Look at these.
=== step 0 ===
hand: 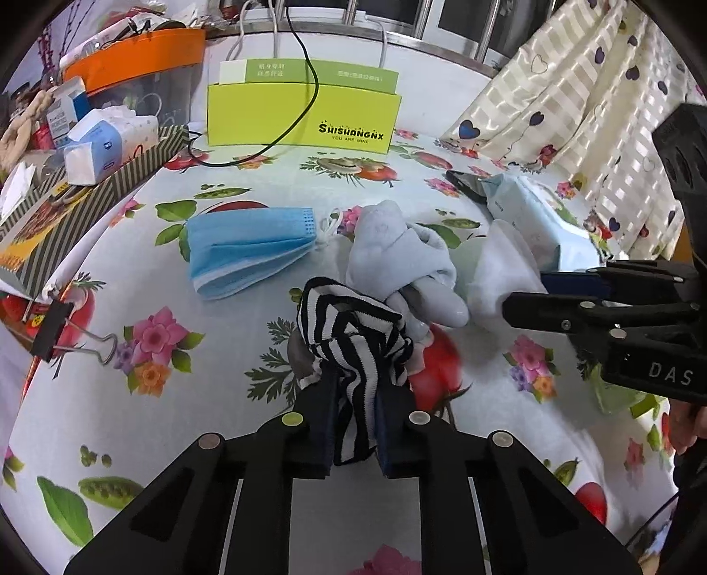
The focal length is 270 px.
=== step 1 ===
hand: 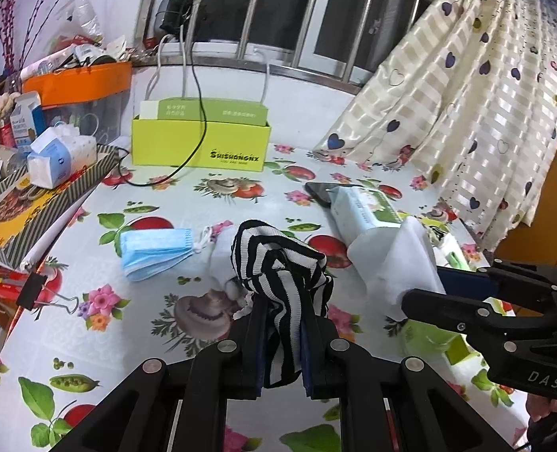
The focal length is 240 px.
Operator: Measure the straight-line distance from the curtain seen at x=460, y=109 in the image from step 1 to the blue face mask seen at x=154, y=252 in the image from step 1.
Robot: 87.0 centimeters
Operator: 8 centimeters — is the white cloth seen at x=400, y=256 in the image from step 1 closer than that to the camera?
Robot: no
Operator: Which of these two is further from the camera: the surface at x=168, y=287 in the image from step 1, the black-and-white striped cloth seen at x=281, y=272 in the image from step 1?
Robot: the surface at x=168, y=287 in the image from step 1
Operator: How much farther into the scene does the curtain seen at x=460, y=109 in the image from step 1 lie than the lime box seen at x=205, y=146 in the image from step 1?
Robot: 11.7 centimeters
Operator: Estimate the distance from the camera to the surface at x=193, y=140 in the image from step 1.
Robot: 41.7 centimeters
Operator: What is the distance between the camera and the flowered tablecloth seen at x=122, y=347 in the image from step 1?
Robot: 16.4 centimeters
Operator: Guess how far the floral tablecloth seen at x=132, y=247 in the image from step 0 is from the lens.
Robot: 16.4 centimeters
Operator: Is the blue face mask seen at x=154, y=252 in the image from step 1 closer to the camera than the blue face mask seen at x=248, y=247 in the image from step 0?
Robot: no
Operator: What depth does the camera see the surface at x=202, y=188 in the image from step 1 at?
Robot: 39.2 centimeters
